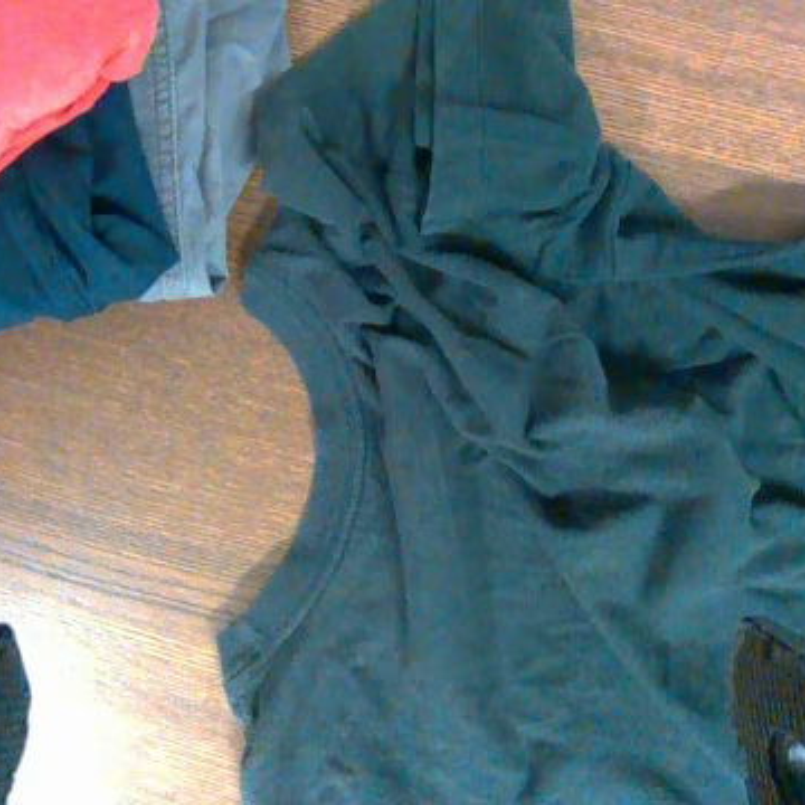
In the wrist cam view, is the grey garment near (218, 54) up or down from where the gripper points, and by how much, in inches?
up 2.8
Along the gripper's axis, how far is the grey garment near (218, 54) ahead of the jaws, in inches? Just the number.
11.6
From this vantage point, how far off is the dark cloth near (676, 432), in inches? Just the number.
12.5
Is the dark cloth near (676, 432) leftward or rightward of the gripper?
right
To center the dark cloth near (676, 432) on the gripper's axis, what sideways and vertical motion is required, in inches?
right 5.1 / down 3.1
